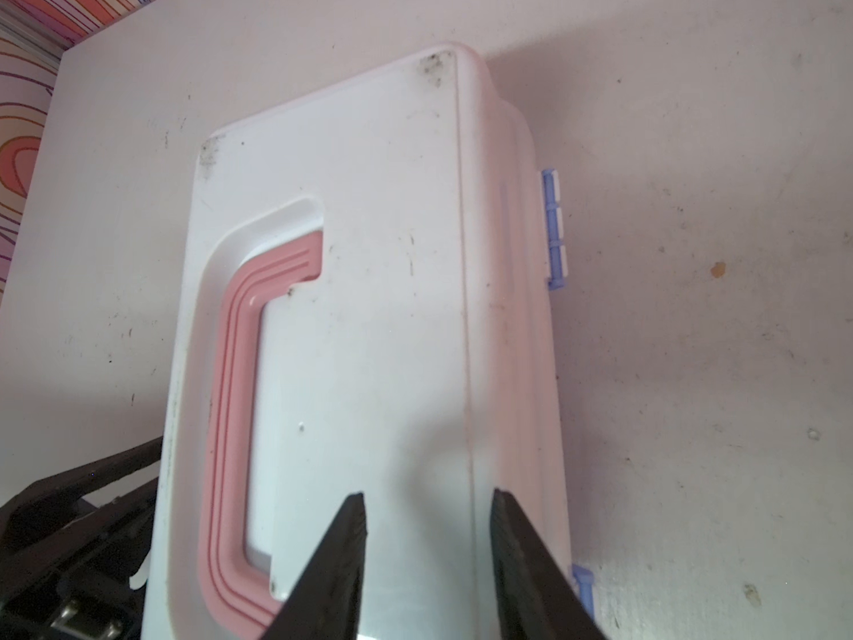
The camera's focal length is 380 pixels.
Where does the handle at (233, 370) sit laterally compared with the fingertips? No need to be exact. -> 7 centimetres to the left
With 10 centimetres more along my pointing direction, would I still be short of the handle at (233, 370)? Write 1 for yes and 0 for no. -> 0
